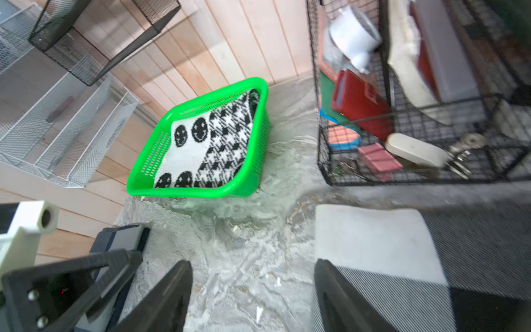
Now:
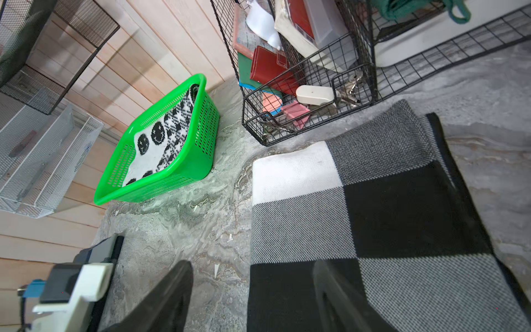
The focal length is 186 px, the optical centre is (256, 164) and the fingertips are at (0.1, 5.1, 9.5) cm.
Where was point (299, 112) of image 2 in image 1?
[386, 162]
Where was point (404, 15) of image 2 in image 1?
out of view
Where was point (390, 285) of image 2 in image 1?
out of view
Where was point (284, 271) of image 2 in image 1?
out of view
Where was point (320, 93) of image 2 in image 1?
[424, 152]
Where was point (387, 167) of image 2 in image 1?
[520, 286]
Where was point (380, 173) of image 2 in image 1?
[508, 290]
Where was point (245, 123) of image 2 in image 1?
[321, 161]
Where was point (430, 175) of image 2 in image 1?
out of view
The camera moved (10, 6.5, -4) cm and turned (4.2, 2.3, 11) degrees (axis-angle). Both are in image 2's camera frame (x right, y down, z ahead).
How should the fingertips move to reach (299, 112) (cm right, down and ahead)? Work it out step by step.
In image 1: (386, 162)
Lens distortion: small
Without the rotation = (386, 162) rotated by (-4.2, -2.3, -11) degrees = (373, 152)
Shift in x = 373 - 299 = 74 px
Pixels from centre = 373 - 256 = 117 px
Depth = (focal length * move right - pixels from centre * move ahead) / shift = (186 * 10 - 117 * (-4)) / 74 = (1860 - (-468)) / 74 = 2328 / 74 = 31.5 cm
Right of the camera ≈ 7.3 cm
Down from the camera ≈ -8.2 cm
From the fingertips = (right, down, depth) - fingertips = (7.3, -8.2, 31.5) - (0.1, 5.1, 9.5) = (7.2, -13.3, 22.0) cm
Between the fingers? no
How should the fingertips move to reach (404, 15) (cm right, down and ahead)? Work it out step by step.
In image 1: out of view, so can't triangulate
Depth by eye ≈ 18.8 cm
Right of the camera ≈ 15.1 cm
Down from the camera ≈ -14.1 cm
From the fingertips = (right, down, depth) - fingertips = (15.1, -14.1, 18.8) - (0.1, 5.1, 9.5) = (15.0, -19.2, 9.3) cm
Between the fingers? no
